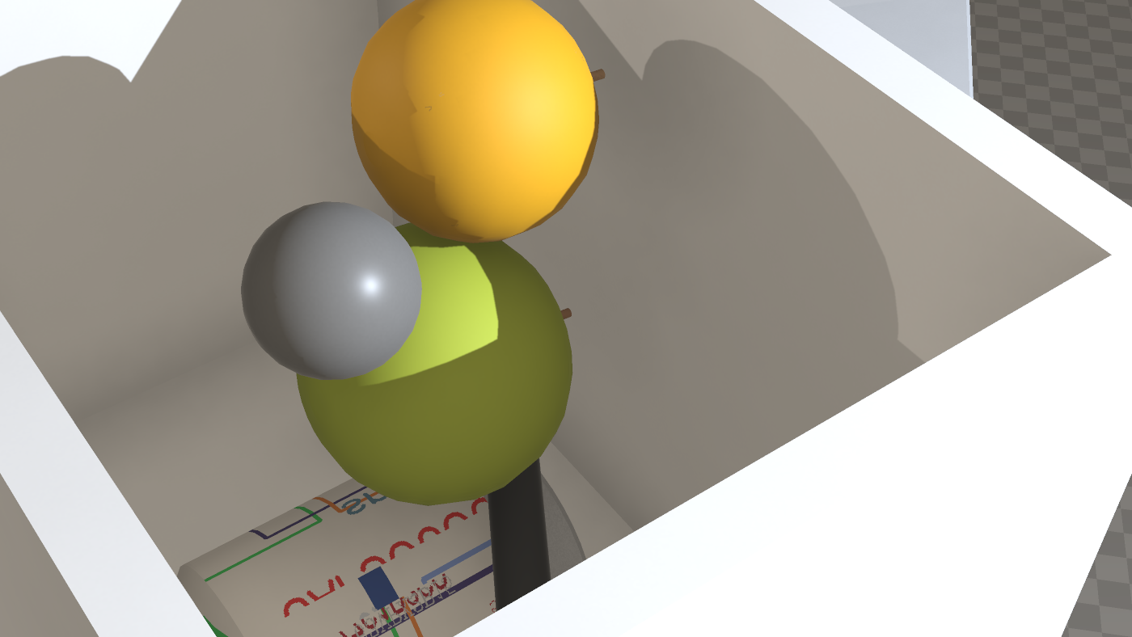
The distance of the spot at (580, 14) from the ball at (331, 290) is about 4.7 in.
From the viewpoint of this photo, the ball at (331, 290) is 13.1 in away.
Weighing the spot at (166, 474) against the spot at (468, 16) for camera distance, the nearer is the spot at (468, 16).
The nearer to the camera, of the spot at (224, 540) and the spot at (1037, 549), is the spot at (1037, 549).
